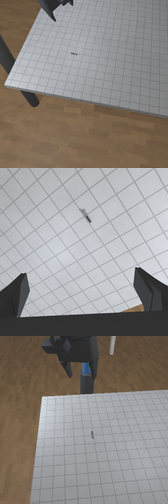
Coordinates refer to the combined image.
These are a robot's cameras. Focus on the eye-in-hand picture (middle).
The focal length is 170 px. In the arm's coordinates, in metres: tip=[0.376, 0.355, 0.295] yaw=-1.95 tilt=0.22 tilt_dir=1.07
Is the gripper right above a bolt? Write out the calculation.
Bolt: at (86, 215)
Where the gripper would land: (105, 211)
Gap right in the image ≈ -0.043 m
Gap up in the image ≈ -0.008 m
Image right, in the arm's axes = (cos(yaw), sin(yaw)) = (cos(-1.95), sin(-1.95)) = (-0.370, -0.929)
Image up, in the arm's axes = (-sin(yaw), cos(yaw)) = (0.929, -0.370)
Move = gap right × image right + gap up × image up = -0.043 × (-0.370, -0.929) + (-0.008) × (0.929, -0.370) = (0.008, 0.043) m
Goal = tip + move = (0.376, 0.355) + (0.008, 0.043) = (0.384, 0.398) m
Distance to move = √(0.008² + 0.043²) = 0.044 m
Lined up (within 0.02 m)? 0.044 ≥ 0.02, so no
